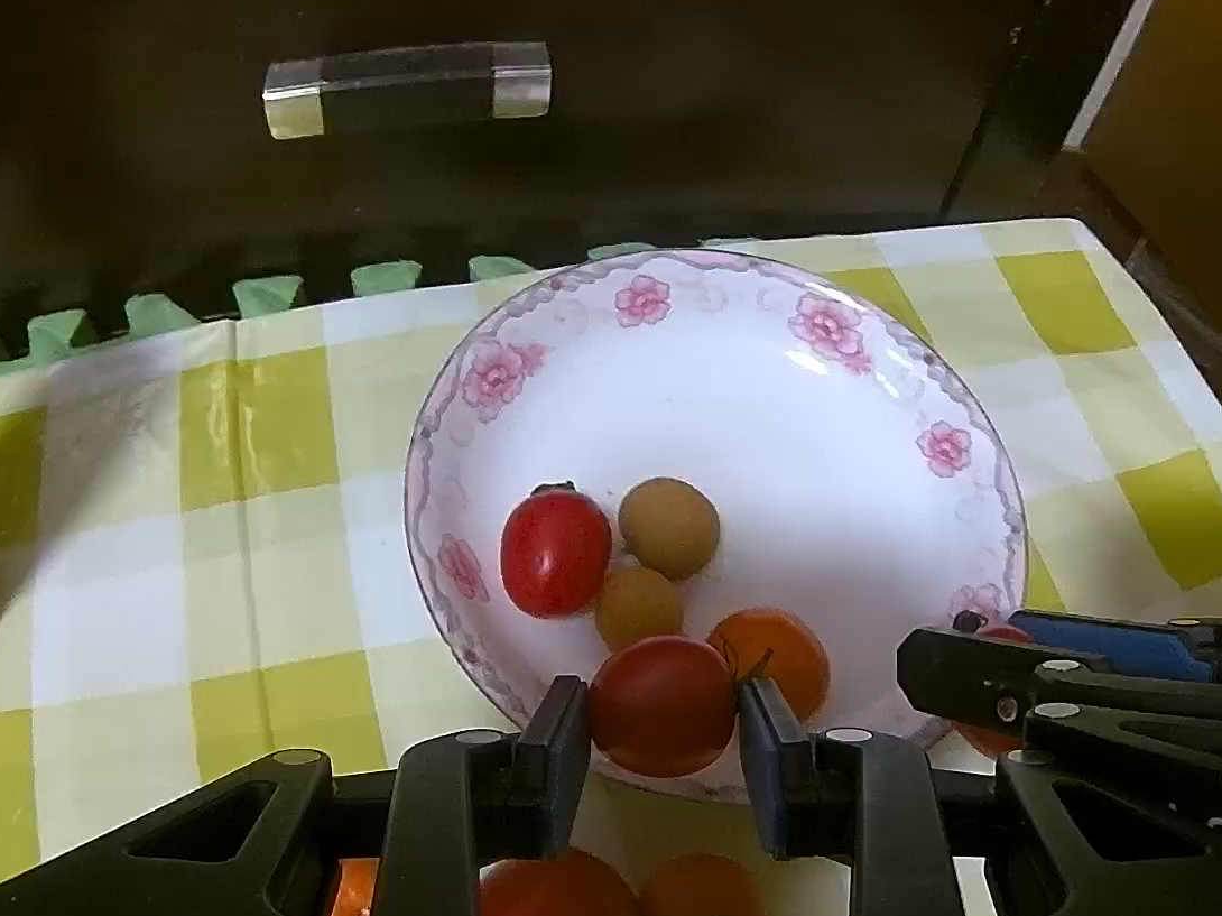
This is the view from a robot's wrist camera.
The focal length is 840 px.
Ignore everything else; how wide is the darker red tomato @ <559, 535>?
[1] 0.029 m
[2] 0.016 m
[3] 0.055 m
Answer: 1
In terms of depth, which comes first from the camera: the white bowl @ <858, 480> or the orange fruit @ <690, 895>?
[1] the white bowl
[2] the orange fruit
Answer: 2
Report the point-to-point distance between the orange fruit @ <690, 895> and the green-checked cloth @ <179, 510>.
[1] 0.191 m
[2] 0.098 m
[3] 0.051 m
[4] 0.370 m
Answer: 1
